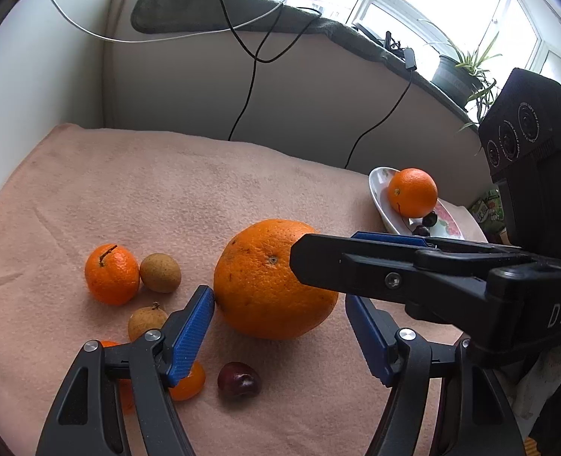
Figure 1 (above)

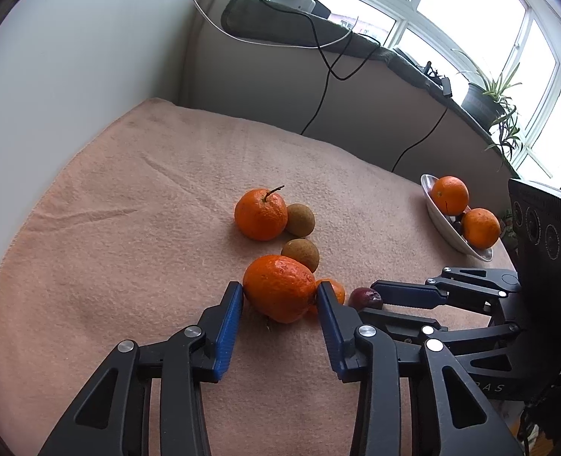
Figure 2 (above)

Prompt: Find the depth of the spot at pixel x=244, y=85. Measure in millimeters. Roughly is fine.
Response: 365 millimetres

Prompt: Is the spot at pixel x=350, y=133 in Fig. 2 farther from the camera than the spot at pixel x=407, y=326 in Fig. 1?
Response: yes

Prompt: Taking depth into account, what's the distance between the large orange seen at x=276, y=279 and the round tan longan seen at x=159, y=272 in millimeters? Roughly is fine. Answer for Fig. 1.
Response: 70 millimetres

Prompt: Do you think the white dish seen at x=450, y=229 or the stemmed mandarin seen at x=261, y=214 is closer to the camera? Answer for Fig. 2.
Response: the stemmed mandarin

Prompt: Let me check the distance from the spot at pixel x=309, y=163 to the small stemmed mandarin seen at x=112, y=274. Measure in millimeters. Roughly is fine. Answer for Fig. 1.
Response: 249 millimetres

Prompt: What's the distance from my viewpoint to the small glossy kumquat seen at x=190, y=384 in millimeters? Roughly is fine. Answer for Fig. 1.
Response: 91 millimetres

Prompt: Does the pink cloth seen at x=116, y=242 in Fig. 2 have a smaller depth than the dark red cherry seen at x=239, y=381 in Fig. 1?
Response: no

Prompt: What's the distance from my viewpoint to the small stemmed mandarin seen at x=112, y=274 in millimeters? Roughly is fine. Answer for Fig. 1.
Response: 101 millimetres

